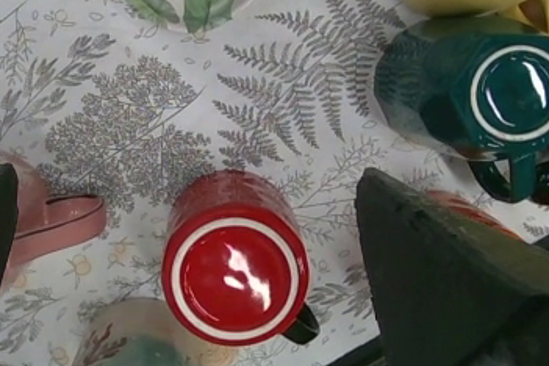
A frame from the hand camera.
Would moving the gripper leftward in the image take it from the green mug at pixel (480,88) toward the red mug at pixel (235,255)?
yes
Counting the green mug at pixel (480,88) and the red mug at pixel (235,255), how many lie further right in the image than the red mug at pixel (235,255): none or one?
one
